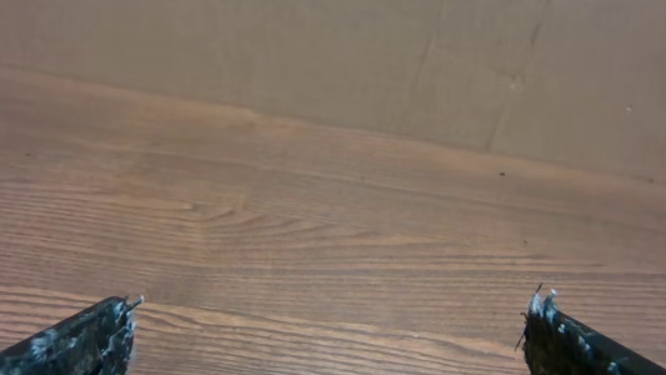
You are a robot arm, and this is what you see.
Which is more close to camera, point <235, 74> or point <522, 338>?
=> Point <522, 338> is nearer.
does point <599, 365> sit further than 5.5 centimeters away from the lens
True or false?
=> True
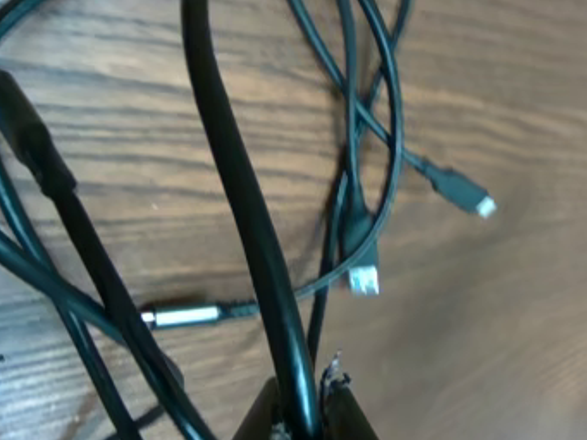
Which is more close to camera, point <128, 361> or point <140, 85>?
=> Point <140, 85> is nearer.
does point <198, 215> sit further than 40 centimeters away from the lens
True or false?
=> False
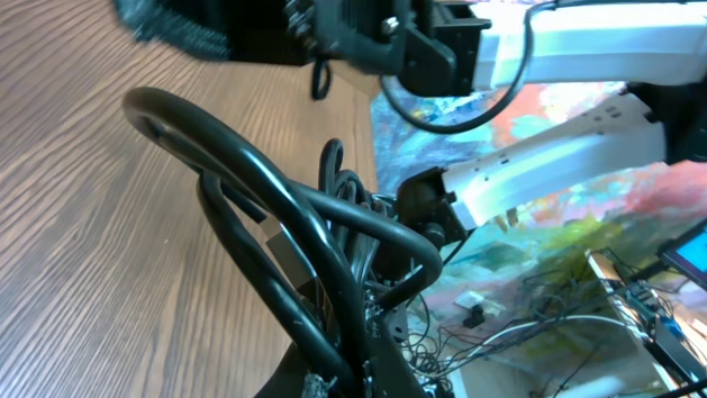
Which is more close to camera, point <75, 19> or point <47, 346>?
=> Point <47, 346> is nearer.
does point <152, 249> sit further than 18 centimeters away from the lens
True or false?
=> True
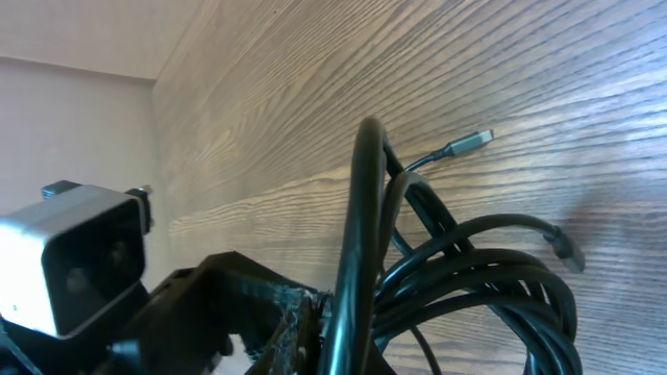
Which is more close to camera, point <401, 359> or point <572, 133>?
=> Point <572, 133> is nearer.
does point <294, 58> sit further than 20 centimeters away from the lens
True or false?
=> True
